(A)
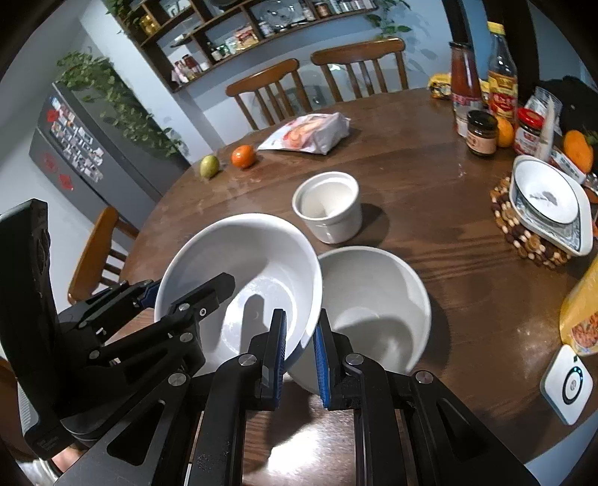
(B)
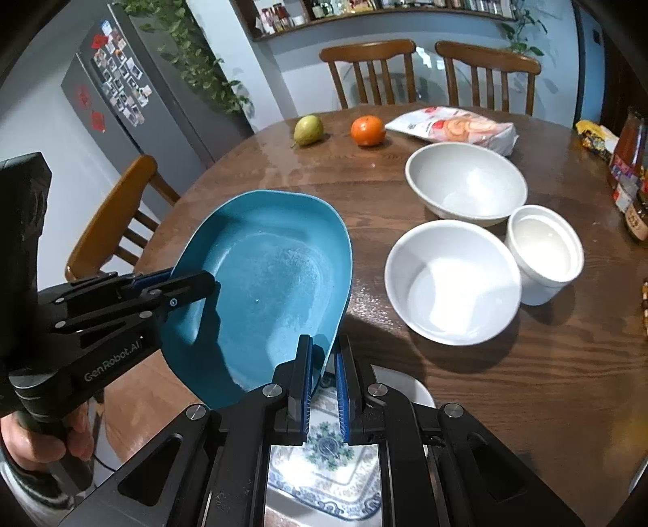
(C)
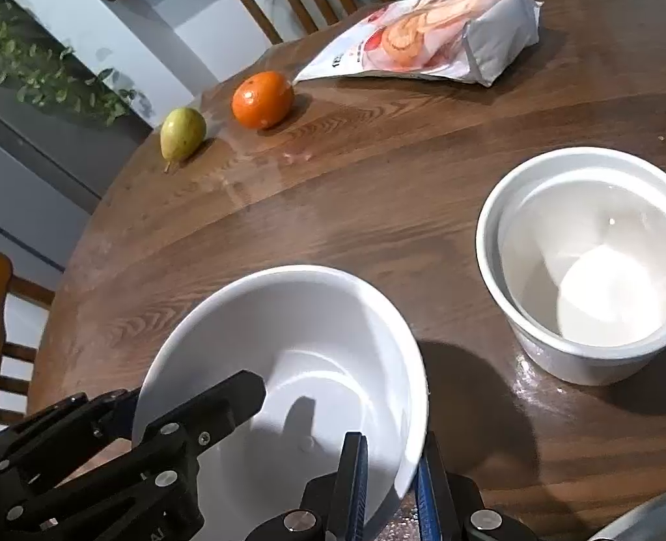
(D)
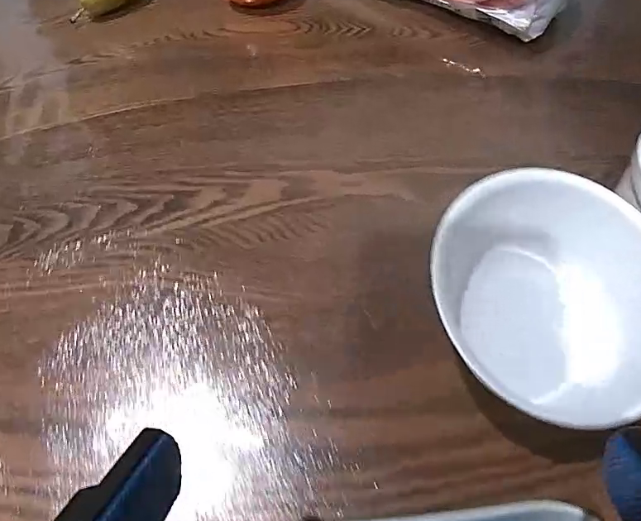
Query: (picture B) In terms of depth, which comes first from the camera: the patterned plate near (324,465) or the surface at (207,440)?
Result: surface at (207,440)
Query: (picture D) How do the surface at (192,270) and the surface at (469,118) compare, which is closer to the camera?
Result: surface at (192,270)
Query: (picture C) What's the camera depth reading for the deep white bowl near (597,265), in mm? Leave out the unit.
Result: 153
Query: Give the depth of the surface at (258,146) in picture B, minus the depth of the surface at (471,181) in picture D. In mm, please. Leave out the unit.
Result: 268
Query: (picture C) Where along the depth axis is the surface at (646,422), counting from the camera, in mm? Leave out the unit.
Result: 117
